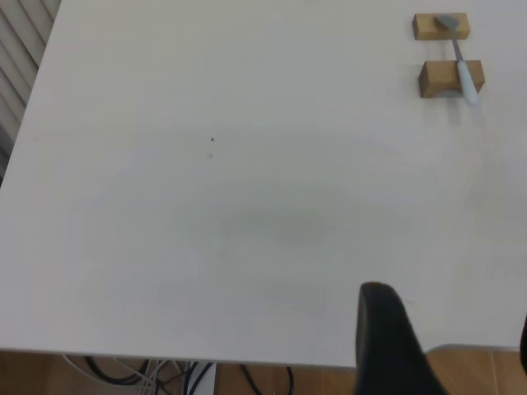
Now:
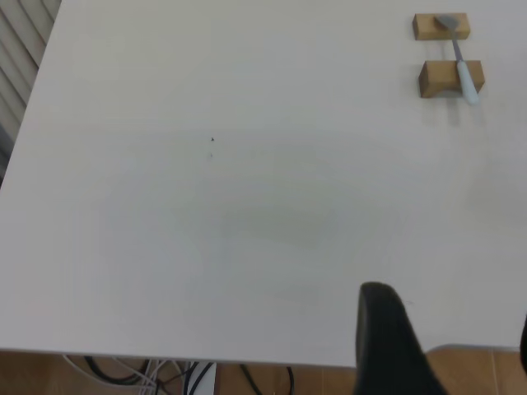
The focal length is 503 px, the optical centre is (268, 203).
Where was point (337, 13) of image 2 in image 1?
[337, 13]
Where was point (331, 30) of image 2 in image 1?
[331, 29]
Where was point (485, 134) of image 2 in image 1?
[485, 134]
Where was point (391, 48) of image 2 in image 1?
[391, 48]
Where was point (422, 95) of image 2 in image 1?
[421, 95]
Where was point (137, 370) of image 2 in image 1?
[137, 370]
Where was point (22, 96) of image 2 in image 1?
[22, 96]
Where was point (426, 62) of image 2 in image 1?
[426, 62]
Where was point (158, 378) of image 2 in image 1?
[158, 378]
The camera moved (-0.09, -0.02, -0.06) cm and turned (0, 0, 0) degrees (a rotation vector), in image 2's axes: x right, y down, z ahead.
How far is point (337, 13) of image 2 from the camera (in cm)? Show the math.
Same point in image 1: (337, 13)
Lens distortion: small
Corrected for the turn = (337, 13) rotated by (0, 0, 0) degrees = (337, 13)
Parallax in x = 337 - 337 = 0 px, too small to triangulate
Depth ≈ 61.9 cm
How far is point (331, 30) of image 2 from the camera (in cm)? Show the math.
Same point in image 1: (331, 29)
Lens distortion: small
Corrected for the turn = (331, 29) rotated by (0, 0, 0) degrees = (331, 29)
Parallax in y = 29 - 30 = -1 px, too small to triangulate
Depth ≈ 60.8 cm
